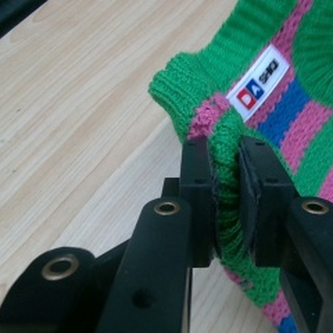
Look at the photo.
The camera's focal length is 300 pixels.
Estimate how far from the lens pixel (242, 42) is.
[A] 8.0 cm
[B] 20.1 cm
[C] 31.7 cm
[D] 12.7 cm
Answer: [D]
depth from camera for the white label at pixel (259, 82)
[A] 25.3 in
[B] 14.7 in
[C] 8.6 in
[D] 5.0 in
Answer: [D]
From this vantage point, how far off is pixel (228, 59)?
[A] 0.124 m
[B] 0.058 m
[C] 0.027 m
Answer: [A]
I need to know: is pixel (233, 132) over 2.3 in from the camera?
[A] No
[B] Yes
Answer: [B]
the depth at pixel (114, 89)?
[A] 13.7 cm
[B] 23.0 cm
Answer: [B]
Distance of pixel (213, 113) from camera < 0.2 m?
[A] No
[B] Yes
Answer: [B]
